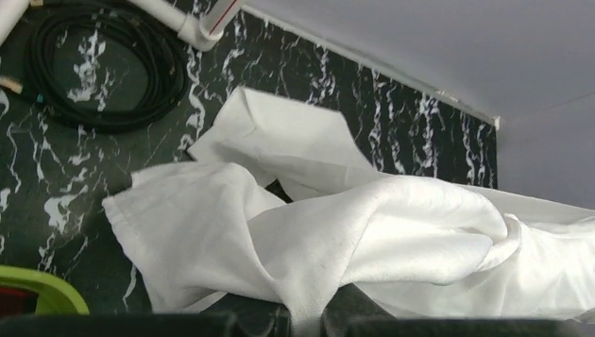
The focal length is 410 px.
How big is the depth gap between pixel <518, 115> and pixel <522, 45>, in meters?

Approx. 0.239 metres.

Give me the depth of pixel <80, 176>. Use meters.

Approx. 0.471 metres.

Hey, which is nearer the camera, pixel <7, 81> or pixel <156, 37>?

Pixel <7, 81>.

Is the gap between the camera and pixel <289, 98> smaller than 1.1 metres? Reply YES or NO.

YES.

